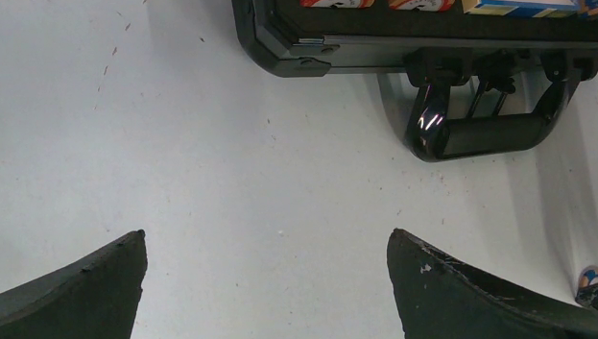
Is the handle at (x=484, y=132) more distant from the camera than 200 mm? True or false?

True

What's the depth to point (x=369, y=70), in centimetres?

Roughly 25.7 cm.

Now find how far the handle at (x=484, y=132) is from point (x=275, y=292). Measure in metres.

roughly 0.171 m

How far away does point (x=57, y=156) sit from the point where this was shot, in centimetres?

Looks like 18.5 cm.

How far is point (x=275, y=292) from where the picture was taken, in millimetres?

Approximately 221 mm.

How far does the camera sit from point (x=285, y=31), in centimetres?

Roughly 19.4 cm.

